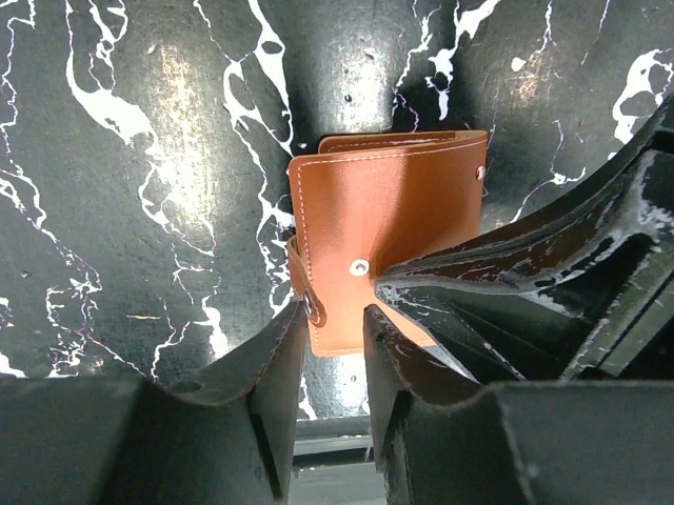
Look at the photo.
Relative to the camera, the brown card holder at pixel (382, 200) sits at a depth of 7 inches.
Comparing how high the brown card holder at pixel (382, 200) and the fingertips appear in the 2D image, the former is higher.
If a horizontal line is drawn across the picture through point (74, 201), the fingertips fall below it.
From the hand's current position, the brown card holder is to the right.
